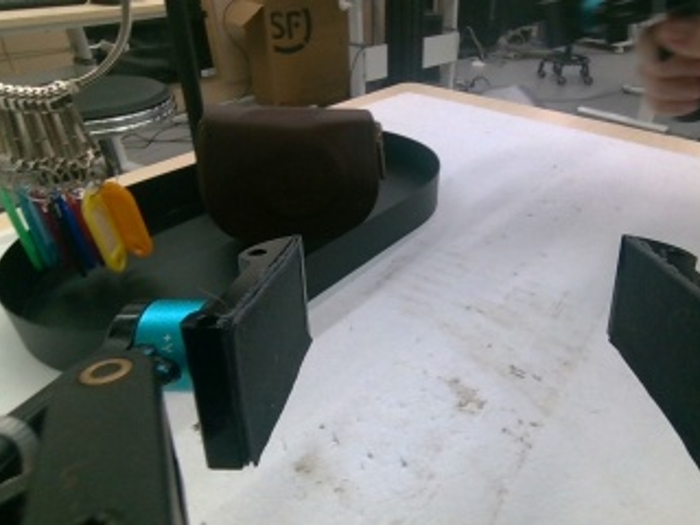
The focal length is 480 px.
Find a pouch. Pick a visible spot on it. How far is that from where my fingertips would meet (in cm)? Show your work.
Where the fingertips would meet: pixel (458, 293), depth ≈ 11.4 cm
Pouch: pixel (289, 167), depth ≈ 28.1 cm
Forward = object depth - fingertip depth = 28.1 - 11.4 = 16.7 cm
Right of the fingertips ≈ -8.6 cm
Down from the fingertips ≈ -6.4 cm
Straight-line distance = √(forward² + right² + down²) = √(16.7² + (-8.6)² + (-6.4)²) = 19.8 cm
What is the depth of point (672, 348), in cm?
8.6
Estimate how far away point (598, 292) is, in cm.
29.0
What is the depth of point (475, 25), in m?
3.70
